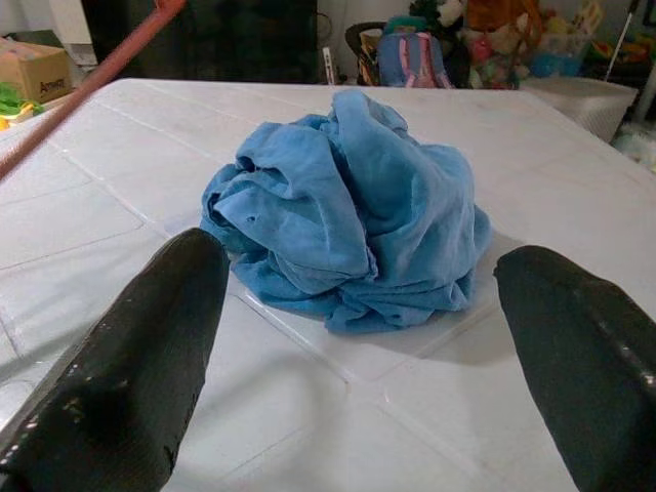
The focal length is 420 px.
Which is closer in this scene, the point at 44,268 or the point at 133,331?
the point at 133,331

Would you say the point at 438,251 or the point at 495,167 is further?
the point at 495,167

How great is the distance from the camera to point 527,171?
0.426 m

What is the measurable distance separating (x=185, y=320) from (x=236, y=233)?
0.190 metres

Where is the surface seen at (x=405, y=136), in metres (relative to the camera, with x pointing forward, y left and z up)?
(0.229, -0.043, 0.058)

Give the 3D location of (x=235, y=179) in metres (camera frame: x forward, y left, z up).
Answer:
(0.233, 0.051, 0.035)

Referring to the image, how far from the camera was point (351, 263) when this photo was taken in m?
0.195

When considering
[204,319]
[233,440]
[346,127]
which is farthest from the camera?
[346,127]

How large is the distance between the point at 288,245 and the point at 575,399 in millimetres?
150

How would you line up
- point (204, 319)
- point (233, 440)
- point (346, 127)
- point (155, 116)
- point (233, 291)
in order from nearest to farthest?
point (204, 319), point (233, 440), point (346, 127), point (233, 291), point (155, 116)

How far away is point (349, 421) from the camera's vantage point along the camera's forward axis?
17.8 centimetres

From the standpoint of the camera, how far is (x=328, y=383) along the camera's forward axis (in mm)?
195

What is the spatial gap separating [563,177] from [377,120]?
0.288m

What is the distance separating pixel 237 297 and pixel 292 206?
0.072 metres

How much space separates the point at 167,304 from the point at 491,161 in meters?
0.440

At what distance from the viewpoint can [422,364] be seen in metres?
0.205

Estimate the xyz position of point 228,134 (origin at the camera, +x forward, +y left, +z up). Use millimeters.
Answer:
(507, 121, 131)

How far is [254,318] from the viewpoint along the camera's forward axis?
23.2 cm

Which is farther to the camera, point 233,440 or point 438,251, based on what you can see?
point 438,251

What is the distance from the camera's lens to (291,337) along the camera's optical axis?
0.219 metres

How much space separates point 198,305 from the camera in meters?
0.080

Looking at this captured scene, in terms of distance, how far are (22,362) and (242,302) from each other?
110 mm

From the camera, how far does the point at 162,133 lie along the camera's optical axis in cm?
50.9
